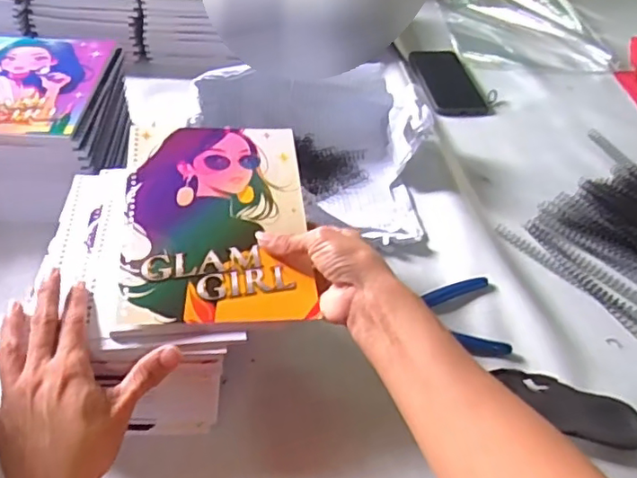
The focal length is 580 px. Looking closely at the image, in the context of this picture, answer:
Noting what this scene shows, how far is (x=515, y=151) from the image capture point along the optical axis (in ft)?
2.532

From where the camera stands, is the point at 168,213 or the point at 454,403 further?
the point at 168,213

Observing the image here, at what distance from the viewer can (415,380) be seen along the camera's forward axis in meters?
0.366

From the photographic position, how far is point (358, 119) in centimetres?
72.6

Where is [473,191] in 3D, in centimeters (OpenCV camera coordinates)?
(17.9, -5.5, 68.0)

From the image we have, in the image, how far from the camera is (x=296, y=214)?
1.580ft

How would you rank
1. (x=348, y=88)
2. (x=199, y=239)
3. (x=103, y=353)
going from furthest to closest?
(x=348, y=88) → (x=199, y=239) → (x=103, y=353)

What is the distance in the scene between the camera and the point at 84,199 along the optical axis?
498mm

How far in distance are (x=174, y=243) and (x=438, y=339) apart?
208 millimetres

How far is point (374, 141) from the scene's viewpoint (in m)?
0.731

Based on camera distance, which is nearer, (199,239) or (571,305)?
(199,239)

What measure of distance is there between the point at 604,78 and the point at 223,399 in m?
0.797

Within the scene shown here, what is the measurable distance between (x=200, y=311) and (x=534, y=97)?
65.3 centimetres

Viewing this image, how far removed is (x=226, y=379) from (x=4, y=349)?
178 millimetres

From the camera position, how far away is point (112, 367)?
0.405m

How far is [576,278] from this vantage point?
615 millimetres

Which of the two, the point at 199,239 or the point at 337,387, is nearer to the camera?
the point at 199,239

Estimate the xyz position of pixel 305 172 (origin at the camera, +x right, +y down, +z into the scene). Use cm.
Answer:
(-1.5, -8.1, 69.1)

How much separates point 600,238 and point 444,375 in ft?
1.229

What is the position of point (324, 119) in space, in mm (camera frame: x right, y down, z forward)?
(8, -150, 724)

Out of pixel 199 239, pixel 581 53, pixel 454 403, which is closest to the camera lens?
pixel 454 403

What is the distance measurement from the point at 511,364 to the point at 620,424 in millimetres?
90

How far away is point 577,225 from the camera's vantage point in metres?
0.659
